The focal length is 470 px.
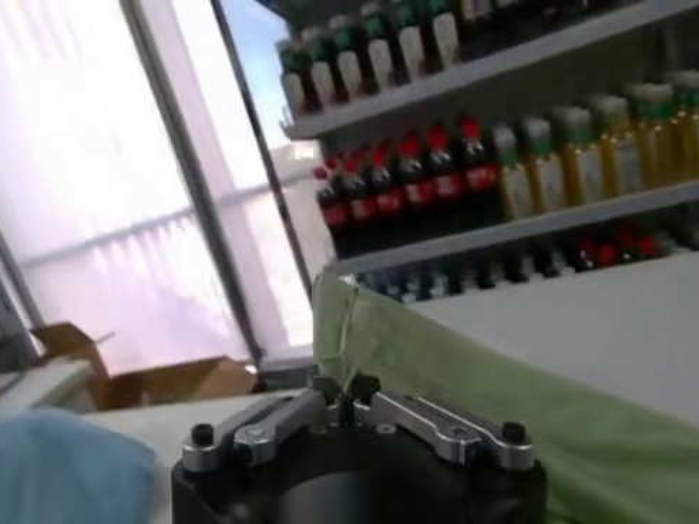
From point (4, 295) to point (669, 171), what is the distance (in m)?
2.677

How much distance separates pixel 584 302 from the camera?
0.524 m

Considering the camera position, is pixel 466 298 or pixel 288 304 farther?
pixel 288 304

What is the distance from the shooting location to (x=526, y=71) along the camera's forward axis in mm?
1242

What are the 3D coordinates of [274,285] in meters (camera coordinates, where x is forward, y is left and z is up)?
(1.987, 0.325, -0.101)

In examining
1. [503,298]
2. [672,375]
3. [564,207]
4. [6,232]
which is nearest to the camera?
[672,375]

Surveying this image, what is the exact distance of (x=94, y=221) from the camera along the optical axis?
202.2 cm

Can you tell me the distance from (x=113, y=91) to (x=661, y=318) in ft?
6.524

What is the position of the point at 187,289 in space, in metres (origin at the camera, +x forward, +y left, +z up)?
(2.068, 0.735, -0.126)

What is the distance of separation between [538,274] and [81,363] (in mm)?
1025

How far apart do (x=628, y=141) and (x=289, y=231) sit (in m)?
0.742

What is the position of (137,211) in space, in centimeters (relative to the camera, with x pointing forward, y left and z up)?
(197.6, 92.5, 21.9)

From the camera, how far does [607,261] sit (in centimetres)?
106.8

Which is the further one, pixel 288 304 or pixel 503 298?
pixel 288 304

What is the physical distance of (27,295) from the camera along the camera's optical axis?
2212 mm

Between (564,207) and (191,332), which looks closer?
(564,207)

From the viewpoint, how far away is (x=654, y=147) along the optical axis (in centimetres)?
99.4

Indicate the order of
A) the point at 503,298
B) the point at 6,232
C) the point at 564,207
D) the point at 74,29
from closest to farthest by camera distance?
the point at 503,298, the point at 564,207, the point at 74,29, the point at 6,232

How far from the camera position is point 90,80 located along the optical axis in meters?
1.818

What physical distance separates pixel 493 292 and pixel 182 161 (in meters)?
1.568

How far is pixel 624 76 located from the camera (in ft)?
4.006

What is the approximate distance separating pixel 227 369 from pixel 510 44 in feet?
5.210

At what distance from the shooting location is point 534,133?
3.391ft
